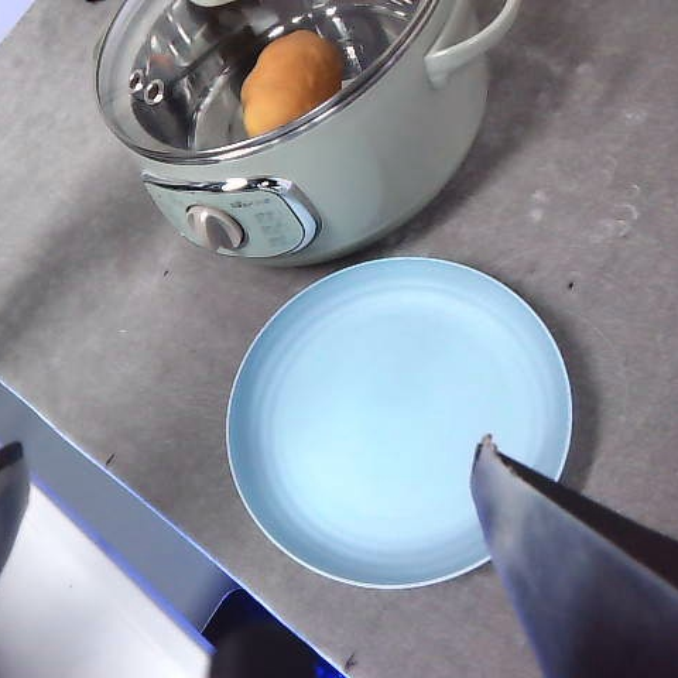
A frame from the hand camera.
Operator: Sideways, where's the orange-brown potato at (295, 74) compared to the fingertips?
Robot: Right 28mm
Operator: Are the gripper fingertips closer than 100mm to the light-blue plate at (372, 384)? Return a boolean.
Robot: False
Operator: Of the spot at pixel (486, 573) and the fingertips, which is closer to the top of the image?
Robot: The fingertips
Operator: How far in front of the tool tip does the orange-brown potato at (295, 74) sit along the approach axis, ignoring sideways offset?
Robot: About 325mm
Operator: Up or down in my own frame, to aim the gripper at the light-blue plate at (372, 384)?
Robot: Down
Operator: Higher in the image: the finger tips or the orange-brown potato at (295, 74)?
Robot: The orange-brown potato at (295, 74)
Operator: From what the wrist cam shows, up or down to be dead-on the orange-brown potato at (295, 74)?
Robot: Up
